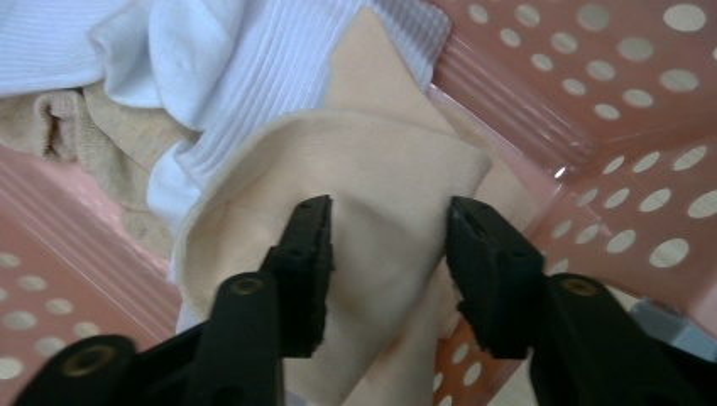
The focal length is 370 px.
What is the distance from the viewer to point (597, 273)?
105 millimetres

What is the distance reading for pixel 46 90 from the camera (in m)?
0.148

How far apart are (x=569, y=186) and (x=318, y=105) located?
108 millimetres

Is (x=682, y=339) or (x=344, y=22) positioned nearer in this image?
(x=682, y=339)

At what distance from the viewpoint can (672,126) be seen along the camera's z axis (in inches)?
4.54

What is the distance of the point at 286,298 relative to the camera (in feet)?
0.247

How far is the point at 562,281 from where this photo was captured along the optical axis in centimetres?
7.0

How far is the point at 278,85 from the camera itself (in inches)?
5.44

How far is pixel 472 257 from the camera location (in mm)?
85

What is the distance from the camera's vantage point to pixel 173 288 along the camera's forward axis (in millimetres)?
167

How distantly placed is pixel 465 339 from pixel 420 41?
0.391 feet

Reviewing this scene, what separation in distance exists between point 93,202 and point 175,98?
7.9 centimetres

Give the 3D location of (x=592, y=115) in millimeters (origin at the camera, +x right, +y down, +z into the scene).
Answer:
(91, -34, 140)

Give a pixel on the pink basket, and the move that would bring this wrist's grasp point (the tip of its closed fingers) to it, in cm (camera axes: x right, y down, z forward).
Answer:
[609,109], offset (8.2, -4.2, 1.9)

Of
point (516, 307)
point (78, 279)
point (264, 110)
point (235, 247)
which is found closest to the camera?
point (516, 307)

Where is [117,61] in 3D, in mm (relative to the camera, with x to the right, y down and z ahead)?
(-82, -49, 125)

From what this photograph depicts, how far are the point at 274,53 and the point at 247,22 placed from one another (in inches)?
0.62

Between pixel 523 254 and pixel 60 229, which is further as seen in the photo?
pixel 60 229
